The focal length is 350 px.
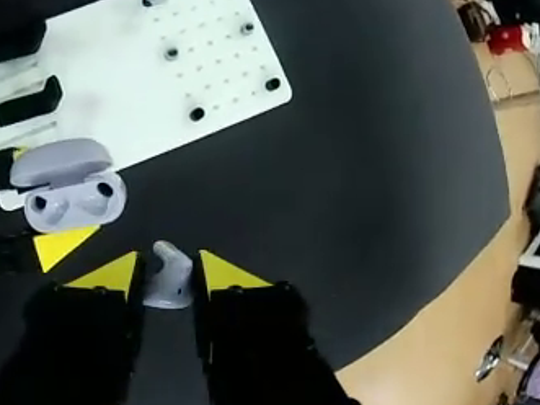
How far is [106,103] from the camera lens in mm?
264

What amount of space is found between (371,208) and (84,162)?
0.320m

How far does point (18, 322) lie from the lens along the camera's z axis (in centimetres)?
25.6

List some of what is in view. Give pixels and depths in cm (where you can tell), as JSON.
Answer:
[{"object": "small lavender earbud", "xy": [170, 288]}, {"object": "open case", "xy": [72, 196], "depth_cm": 13.7}]

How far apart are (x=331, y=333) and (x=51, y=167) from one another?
0.353 meters

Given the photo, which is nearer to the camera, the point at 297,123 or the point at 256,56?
the point at 256,56

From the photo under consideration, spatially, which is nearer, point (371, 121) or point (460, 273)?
point (371, 121)

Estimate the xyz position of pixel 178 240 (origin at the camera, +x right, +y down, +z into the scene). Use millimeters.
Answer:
(-81, 36, 307)

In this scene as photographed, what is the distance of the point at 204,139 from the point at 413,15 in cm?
34.1

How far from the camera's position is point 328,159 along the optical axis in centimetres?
35.6

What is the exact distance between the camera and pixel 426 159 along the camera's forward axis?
41.4 cm

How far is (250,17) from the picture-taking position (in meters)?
0.306

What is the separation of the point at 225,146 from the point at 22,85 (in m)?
0.198

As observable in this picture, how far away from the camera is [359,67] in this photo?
364 millimetres

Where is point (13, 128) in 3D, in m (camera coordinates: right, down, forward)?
(-0.220, -0.057, 0.234)

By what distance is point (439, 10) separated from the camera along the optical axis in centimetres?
42.4

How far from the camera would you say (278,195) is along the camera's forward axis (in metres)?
0.338
